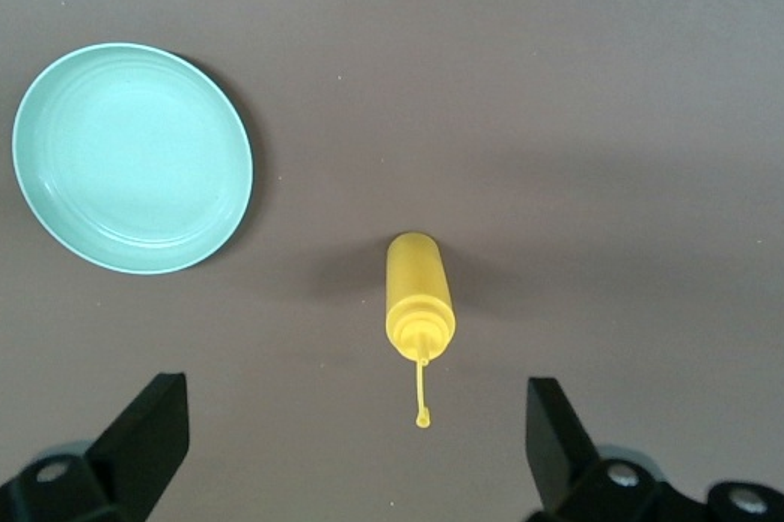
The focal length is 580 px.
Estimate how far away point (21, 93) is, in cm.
49.0
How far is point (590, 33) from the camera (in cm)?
48.0
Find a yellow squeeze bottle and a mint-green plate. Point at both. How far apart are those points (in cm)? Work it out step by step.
Yellow squeeze bottle: pixel (421, 322), depth ≈ 38.1 cm
Mint-green plate: pixel (132, 147), depth ≈ 49.7 cm
Offset in the image plane ≈ 27.3 cm
Depth offset = 49.7 - 38.1 = 11.6 cm
Total distance = sqrt(offset in the image plane^2 + depth offset^2) = sqrt(27.3^2 + 11.6^2) = 29.7 cm
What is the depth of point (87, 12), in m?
0.47
